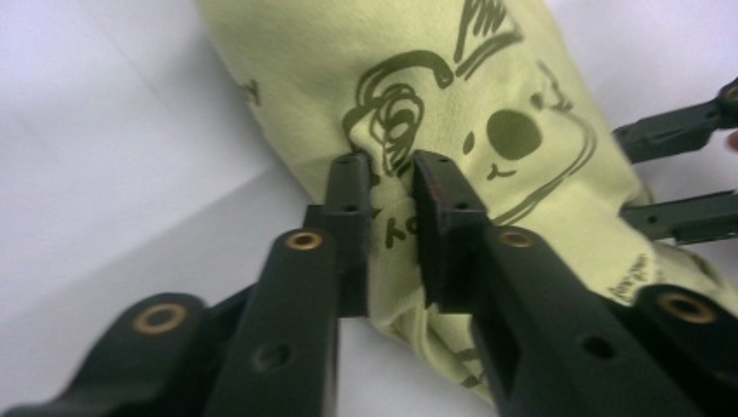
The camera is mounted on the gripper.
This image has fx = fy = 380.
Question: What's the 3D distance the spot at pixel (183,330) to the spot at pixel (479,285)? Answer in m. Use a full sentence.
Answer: The 3D distance between the spot at pixel (183,330) and the spot at pixel (479,285) comes to 0.056 m.

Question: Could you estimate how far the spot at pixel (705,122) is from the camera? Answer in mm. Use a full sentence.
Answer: The range from the camera to the spot at pixel (705,122) is 150 mm.

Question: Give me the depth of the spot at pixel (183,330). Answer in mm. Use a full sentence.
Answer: In this image, the depth of the spot at pixel (183,330) is roughly 57 mm.

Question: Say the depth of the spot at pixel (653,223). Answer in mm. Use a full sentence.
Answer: Seen from the camera, the spot at pixel (653,223) lies at a depth of 146 mm.

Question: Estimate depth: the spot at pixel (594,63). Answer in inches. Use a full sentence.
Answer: Seen from the camera, the spot at pixel (594,63) lies at a depth of 8.0 in.

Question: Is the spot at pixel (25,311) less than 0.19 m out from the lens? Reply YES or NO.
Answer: YES

